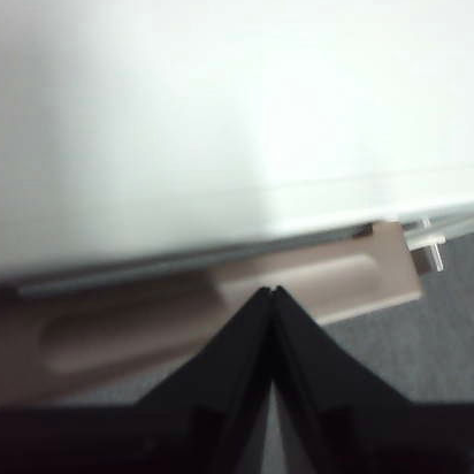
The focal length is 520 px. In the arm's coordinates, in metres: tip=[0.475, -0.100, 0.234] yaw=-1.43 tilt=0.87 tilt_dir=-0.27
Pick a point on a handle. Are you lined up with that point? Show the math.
Handle: at (195, 307)
Where the gripper would land if it went straight down: (115, 387)
Offset right in the picture ≈ -0.013 m, after correcting for the viewing angle (in raw pixels, the point is right of the landing spot)
Offset up in the picture ≈ 0.008 m
Picture right, in the arm's axes = (cos(yaw), sin(yaw)) = (cos(-1.43), sin(-1.43)) = (0.140, -0.990)
Picture up, in the arm's axes = (-sin(yaw), cos(yaw)) = (0.990, 0.140)
Move = offset right × picture right + offset up × picture up = -0.013 × (0.140, -0.990) + 0.008 × (0.990, 0.140) = (0.006, 0.014) m
New position = tip + move = (0.475, -0.100) + (0.006, 0.014) = (0.481, -0.086) m
Distance to move = √(0.006² + 0.014²) = 0.015 m
Lined up (within 0.02 m)? 0.015 < 0.02, so yes
